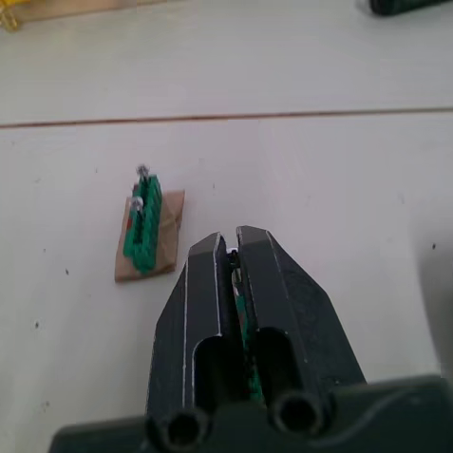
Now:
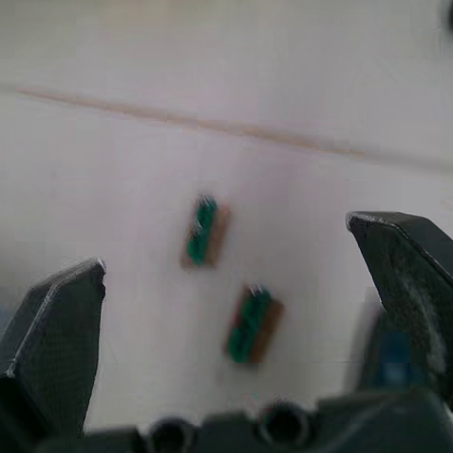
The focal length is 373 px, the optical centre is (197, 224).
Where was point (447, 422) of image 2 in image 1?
on the gripper
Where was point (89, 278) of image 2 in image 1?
on the gripper
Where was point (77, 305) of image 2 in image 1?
on the gripper
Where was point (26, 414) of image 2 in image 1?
on the gripper
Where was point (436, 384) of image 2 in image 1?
on the gripper
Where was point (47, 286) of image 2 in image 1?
on the gripper
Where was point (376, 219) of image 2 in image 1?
on the gripper
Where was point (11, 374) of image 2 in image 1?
on the gripper
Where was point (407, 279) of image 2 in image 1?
on the gripper
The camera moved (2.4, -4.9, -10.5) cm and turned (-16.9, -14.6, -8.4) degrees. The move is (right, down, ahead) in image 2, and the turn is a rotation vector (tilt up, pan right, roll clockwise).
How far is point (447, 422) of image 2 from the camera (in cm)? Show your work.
In image 1: it moves with the camera, so can't triangulate
Depth by eye ≈ 4.6 cm
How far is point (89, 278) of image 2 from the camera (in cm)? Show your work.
In image 1: it moves with the camera, so can't triangulate
Depth by eye ≈ 9.6 cm
